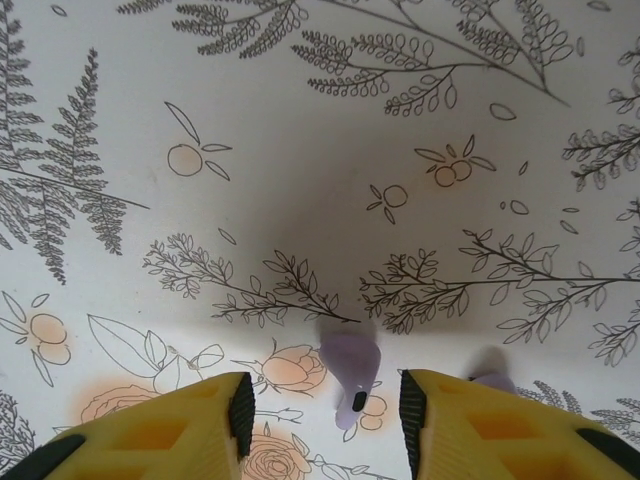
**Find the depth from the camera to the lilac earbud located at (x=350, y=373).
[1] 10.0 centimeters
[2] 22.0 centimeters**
[1]

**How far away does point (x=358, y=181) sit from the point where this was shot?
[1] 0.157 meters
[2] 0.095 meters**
[2]

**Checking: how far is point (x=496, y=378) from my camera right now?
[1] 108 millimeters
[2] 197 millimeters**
[1]

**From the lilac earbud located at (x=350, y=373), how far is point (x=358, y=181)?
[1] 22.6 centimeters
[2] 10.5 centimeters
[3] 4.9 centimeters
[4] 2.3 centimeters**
[3]

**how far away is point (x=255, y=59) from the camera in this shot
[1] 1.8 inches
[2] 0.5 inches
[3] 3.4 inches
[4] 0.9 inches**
[3]

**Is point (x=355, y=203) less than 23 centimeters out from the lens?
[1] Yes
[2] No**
[1]

